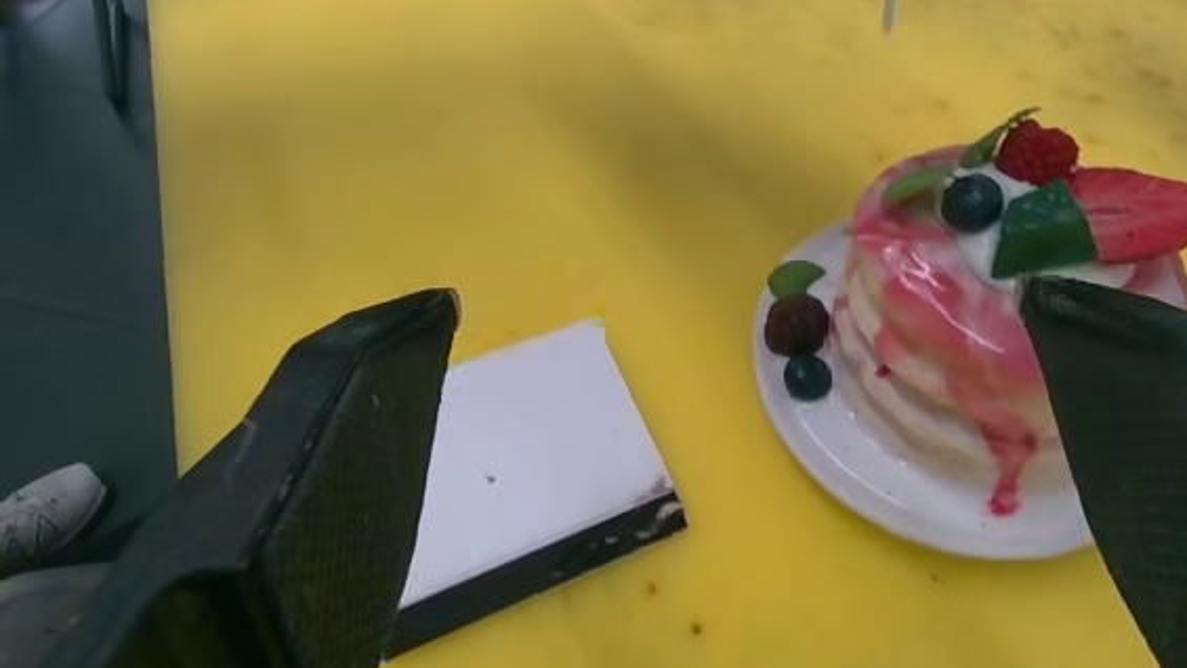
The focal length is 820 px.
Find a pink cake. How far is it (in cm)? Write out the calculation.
Pixel: (940, 374)
Endpoints: (899, 450), (1080, 169)
Apparent size = sqrt((1080 - 899)**2 + (450 - 169)**2) = 334 px
Actual size ~ 8.8 cm
Distance = focal length * actual size / apparent size = 820 * 8.8 / 334 = 21.6 cm
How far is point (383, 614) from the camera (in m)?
0.078
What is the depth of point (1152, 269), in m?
0.190
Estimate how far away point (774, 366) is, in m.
0.249
